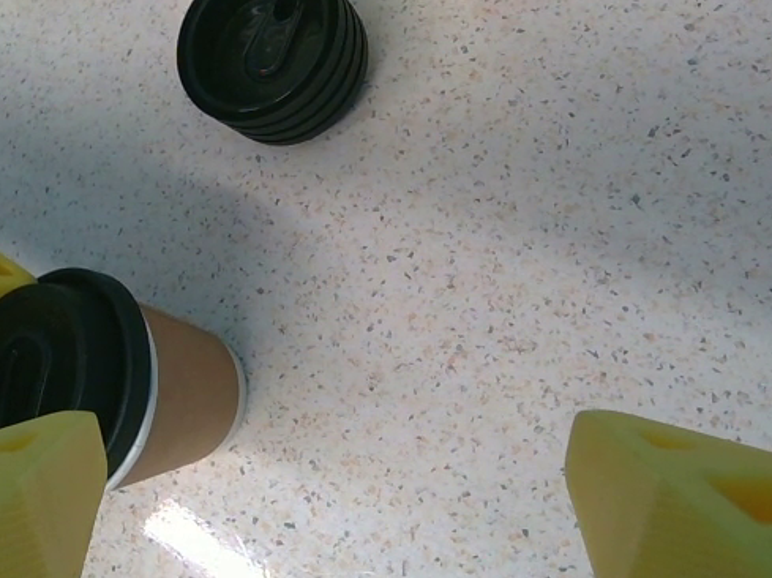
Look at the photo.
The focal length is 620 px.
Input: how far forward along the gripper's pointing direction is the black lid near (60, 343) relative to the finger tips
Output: Looks like 10.6 centimeters.
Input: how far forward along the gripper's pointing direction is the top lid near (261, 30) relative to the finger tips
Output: Looks like 25.5 centimeters.
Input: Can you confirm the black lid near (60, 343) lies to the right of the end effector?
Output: no
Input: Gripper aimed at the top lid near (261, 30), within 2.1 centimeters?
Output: no
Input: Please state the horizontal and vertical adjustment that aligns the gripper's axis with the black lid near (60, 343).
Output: Move the gripper 9.5 centimeters left and 6.6 centimeters down.
